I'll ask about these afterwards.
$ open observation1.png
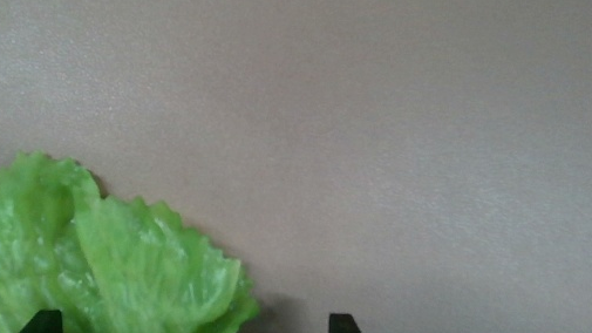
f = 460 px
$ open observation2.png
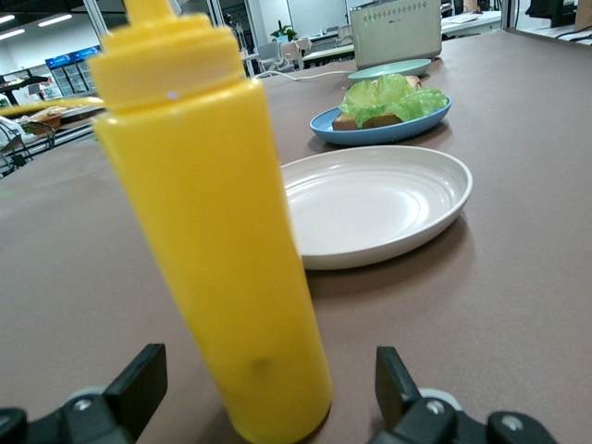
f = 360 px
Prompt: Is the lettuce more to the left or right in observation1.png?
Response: Left

